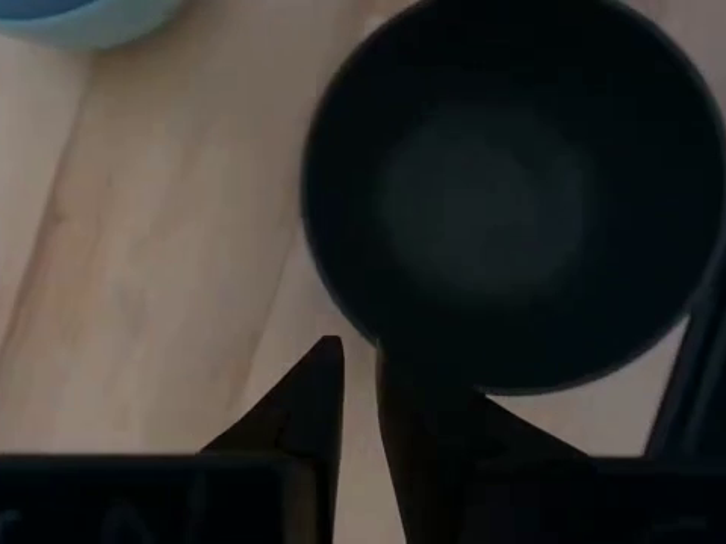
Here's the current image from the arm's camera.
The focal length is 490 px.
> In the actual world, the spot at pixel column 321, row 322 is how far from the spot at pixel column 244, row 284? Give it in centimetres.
4.6 centimetres
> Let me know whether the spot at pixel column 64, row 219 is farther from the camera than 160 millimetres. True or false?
True
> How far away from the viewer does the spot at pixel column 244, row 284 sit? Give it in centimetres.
26.0 centimetres
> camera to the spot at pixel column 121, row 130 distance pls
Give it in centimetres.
26.0 centimetres
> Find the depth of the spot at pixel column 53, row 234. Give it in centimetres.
25.7 centimetres
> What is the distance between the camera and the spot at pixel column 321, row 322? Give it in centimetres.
26.1 centimetres
